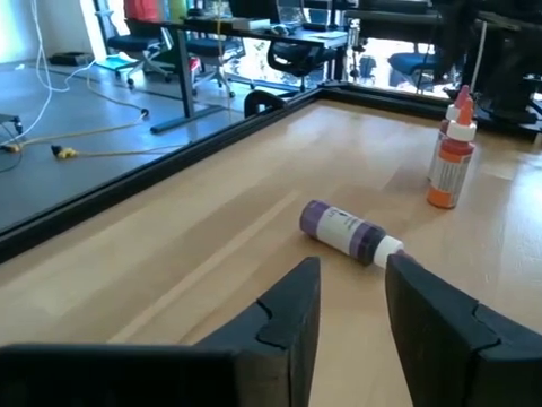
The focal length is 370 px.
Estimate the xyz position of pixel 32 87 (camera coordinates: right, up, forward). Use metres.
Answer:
(-2.405, 1.174, 3.969)

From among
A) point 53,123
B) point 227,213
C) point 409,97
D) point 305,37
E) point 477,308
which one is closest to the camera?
point 477,308

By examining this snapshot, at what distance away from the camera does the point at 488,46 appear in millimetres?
395

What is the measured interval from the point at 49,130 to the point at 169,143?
97.7 centimetres

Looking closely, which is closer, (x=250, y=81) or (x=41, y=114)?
(x=41, y=114)

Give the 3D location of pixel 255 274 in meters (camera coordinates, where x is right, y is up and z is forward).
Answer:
(-0.012, -0.061, 0.318)

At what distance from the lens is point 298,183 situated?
0.46 metres

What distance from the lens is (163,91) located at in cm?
392.4

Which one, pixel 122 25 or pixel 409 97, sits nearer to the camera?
pixel 409 97

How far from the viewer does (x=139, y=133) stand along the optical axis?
9.642 feet

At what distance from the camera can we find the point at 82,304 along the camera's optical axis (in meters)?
0.29

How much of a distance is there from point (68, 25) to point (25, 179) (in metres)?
2.91

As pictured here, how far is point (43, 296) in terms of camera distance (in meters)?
0.30

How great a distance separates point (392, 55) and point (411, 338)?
117.14 inches

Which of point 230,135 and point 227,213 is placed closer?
point 227,213

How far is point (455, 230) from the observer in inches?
14.38

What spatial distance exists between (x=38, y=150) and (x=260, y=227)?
277.1 centimetres

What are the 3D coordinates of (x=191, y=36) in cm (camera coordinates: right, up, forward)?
(-74.4, 158.3, 357.7)

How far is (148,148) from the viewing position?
2683 millimetres

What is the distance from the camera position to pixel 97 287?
12.15 inches

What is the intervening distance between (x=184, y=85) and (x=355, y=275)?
311.3cm

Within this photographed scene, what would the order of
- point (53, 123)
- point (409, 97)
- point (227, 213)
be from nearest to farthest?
point (227, 213)
point (409, 97)
point (53, 123)

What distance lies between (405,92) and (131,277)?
0.67 meters
